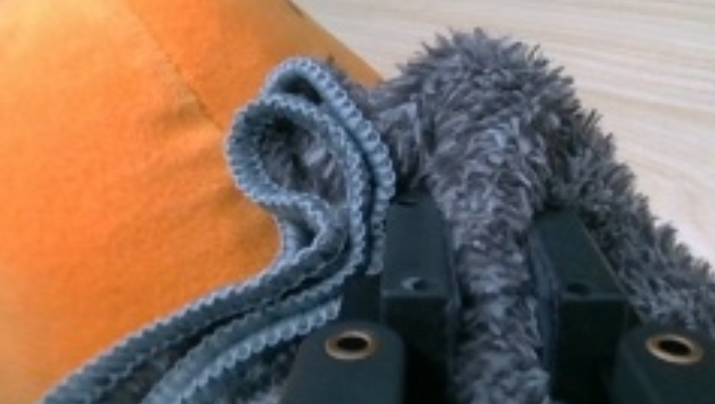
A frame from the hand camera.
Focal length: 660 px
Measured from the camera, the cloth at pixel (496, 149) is 10.4 cm away.
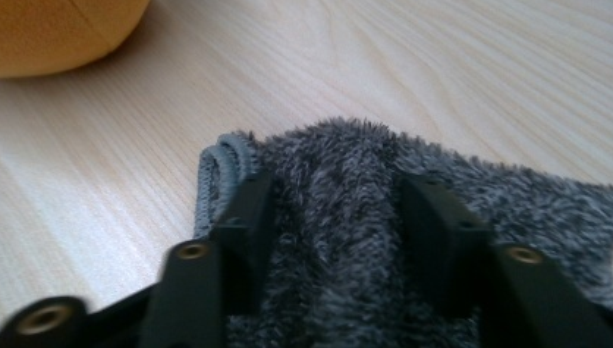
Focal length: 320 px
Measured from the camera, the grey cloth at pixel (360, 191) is 9.3 cm away.
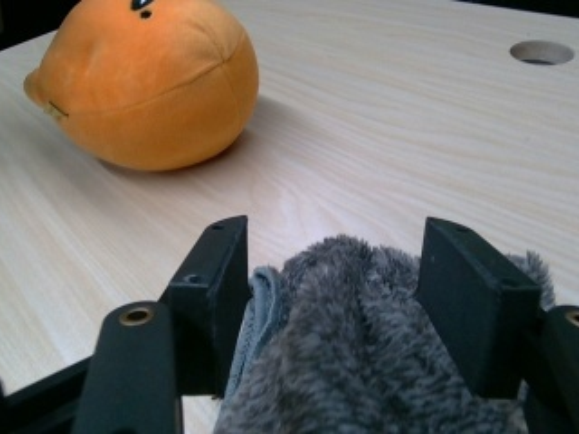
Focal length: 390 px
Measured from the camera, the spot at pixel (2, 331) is 20.4 cm away.
